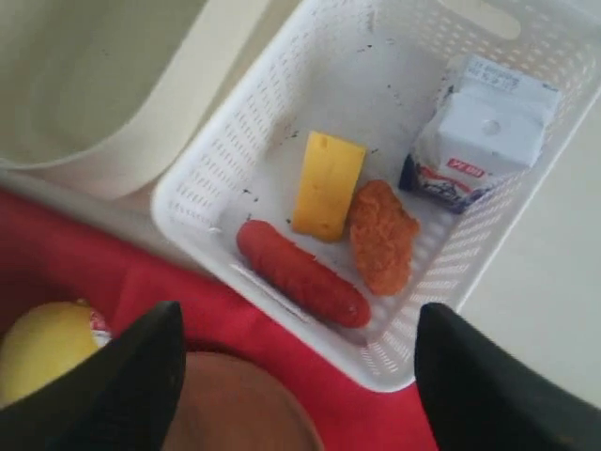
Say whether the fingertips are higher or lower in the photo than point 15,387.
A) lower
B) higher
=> B) higher
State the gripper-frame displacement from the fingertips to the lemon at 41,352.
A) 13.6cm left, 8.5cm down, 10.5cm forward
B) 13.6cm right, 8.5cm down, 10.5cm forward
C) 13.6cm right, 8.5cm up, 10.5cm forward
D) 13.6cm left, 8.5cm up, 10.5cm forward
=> A) 13.6cm left, 8.5cm down, 10.5cm forward
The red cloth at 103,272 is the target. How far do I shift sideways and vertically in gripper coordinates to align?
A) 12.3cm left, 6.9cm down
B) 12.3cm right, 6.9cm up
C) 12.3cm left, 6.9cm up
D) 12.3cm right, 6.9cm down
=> A) 12.3cm left, 6.9cm down
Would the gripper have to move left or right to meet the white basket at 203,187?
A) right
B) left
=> B) left
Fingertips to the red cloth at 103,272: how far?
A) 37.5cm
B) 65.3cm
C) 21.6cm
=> C) 21.6cm
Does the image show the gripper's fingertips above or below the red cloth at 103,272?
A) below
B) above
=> A) below
